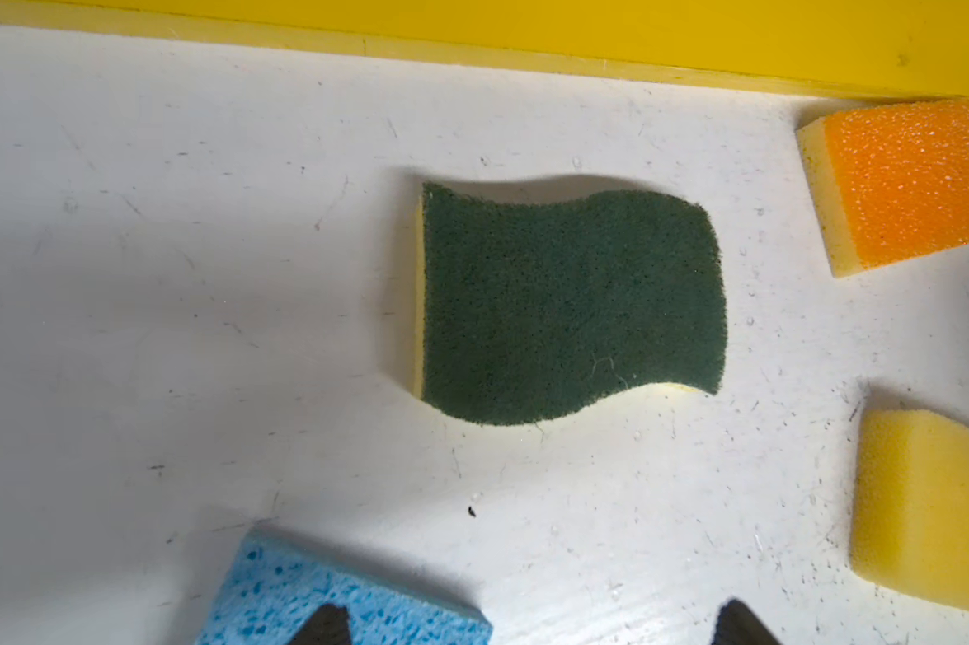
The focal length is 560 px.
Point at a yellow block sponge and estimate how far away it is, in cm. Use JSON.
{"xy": [968, 511], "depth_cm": 23.4}
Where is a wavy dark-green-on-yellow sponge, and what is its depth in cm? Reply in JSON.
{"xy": [571, 295], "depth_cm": 18.6}
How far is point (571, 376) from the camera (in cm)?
18.2
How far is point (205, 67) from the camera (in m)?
0.177
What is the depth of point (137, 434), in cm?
15.5
